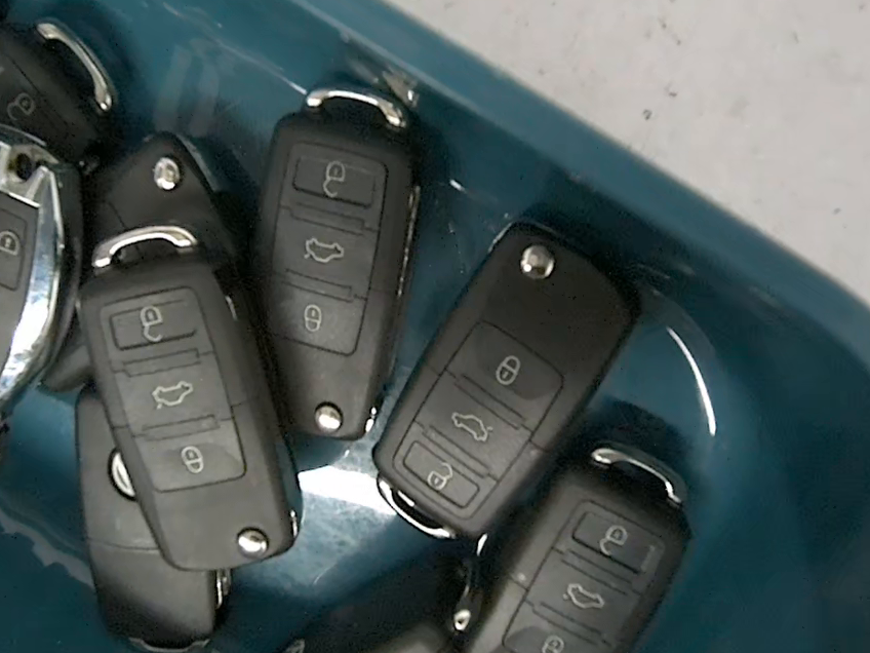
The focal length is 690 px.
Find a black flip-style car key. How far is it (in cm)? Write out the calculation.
Position in the image: (337, 202)
Edge pixels: (256, 250), (407, 272)
Span in pixels = sqrt((407 - 256)^2 + (272 - 250)^2) = 153 px
Real span: about 3.2 cm
Depth = focal length * real span / span in pixels = 690 * 3.2 / 153 = 14.4 cm
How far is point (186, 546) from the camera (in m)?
0.146
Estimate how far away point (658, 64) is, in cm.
14.1
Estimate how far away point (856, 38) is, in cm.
13.4
